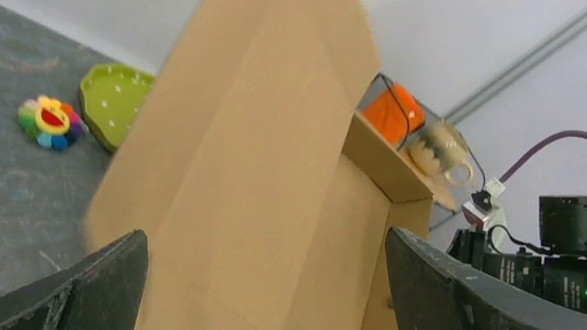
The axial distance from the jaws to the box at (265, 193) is 13 centimeters.
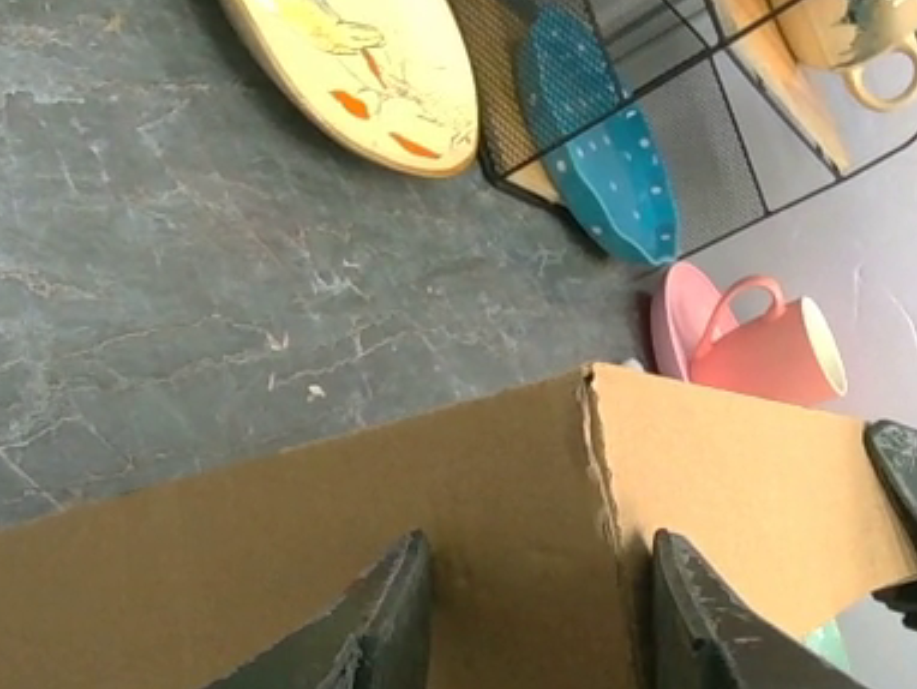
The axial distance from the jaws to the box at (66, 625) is 1 centimeter.
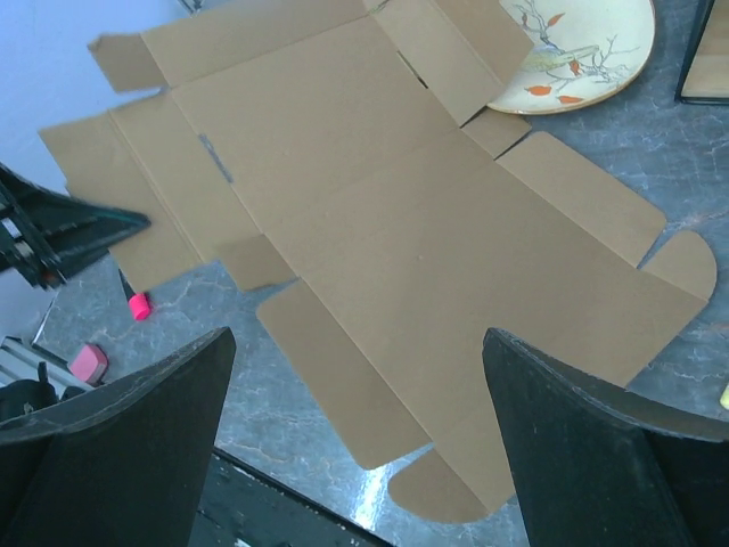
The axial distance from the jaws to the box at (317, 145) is 32 centimeters.
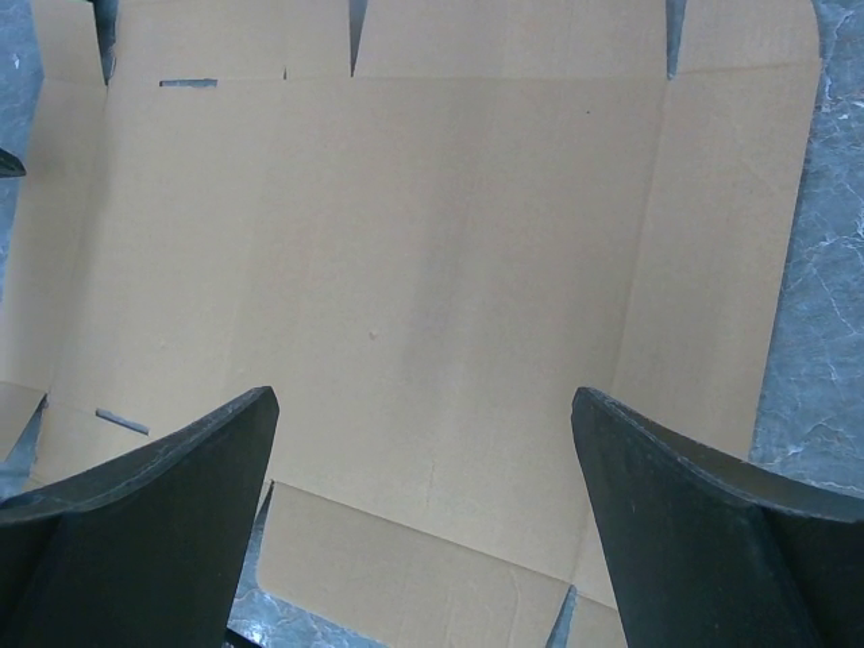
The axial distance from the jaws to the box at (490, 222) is 15 centimeters.
